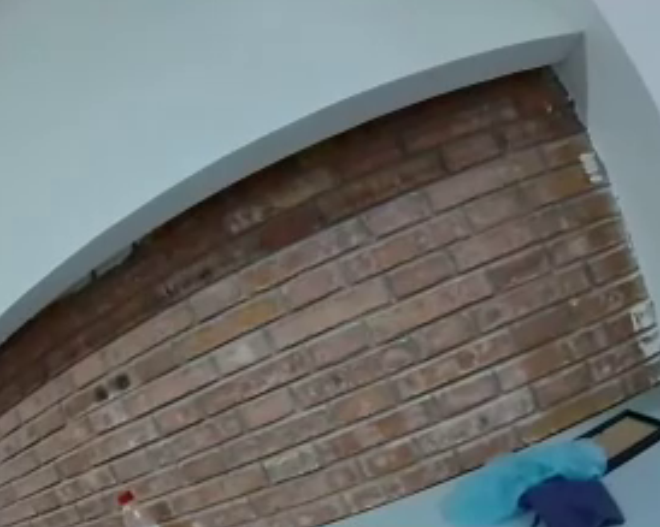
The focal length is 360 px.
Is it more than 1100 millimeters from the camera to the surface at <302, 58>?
No

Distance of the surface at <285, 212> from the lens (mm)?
689 millimeters

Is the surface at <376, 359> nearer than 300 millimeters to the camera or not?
No

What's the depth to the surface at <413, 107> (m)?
0.679 meters

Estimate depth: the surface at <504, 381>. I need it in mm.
586 millimeters

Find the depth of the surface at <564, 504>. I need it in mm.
331 millimeters

